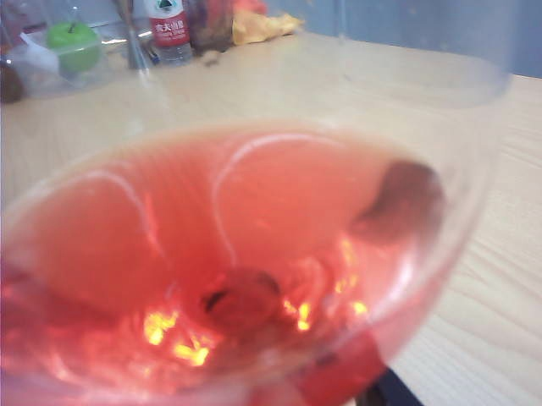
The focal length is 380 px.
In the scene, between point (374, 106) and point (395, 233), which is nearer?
point (395, 233)

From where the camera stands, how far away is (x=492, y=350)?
184mm

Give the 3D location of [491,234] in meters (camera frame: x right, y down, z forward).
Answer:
(0.142, 0.022, 0.255)

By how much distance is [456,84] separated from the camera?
1.715 ft

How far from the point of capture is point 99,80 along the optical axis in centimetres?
70.3

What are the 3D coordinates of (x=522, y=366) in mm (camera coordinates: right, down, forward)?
(112, 75, 175)

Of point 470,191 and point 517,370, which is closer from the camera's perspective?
point 517,370

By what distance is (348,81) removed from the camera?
1.931 ft

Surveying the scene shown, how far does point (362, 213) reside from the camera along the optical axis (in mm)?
305

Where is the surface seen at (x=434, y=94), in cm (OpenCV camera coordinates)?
(20.5, -13.9, 49.9)

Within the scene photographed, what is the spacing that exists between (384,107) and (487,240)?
26.6 cm

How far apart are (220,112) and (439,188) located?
0.318 meters

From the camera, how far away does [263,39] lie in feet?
2.895

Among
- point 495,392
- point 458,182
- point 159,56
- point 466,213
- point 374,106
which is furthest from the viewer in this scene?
point 159,56

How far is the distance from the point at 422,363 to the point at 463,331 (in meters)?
0.030

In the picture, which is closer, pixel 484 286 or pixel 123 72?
pixel 484 286

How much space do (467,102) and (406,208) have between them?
0.770 feet

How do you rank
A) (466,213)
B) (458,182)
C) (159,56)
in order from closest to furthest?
1. (466,213)
2. (458,182)
3. (159,56)

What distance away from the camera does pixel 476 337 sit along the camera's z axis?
0.626 ft

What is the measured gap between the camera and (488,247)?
24.5cm

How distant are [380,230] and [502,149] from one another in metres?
0.160

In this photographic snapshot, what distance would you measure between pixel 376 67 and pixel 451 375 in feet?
1.826

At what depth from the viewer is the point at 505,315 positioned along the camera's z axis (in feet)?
0.657
